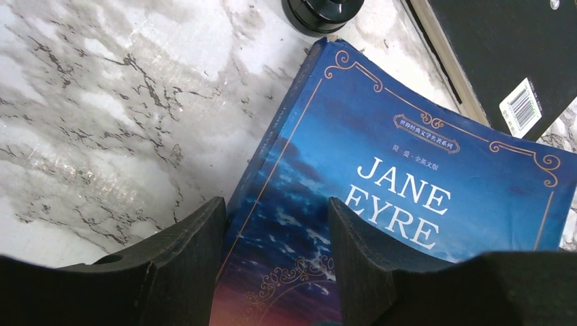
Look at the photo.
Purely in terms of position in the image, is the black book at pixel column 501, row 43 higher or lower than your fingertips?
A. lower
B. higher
B

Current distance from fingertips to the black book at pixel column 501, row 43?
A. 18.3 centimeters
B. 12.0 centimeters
A

